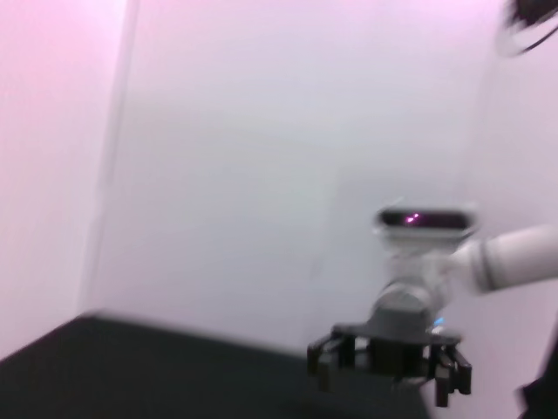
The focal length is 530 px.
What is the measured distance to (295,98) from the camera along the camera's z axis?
2.843 feet

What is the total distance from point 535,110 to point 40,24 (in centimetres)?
75.5

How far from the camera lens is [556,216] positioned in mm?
902

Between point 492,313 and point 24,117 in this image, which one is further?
point 492,313

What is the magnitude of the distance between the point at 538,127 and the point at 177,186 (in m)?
0.60

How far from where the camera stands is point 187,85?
2.822ft

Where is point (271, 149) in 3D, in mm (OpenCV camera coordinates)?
(-3, -103, 875)

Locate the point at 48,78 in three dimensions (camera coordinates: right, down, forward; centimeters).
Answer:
(-29.5, -17.6, 70.4)

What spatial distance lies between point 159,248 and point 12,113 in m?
0.32

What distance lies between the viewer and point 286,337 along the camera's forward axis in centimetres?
90.5

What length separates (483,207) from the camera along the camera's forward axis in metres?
0.90

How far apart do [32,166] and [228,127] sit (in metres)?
0.30

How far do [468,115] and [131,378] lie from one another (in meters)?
0.66

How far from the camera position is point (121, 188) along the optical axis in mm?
875

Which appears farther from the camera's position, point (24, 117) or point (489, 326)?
point (489, 326)

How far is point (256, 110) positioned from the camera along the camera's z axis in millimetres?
867

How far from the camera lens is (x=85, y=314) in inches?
35.14

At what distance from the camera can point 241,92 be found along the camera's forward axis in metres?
0.86

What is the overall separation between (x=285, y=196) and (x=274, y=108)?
5.74 inches

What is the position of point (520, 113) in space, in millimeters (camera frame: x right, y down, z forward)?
(406, -162, 882)
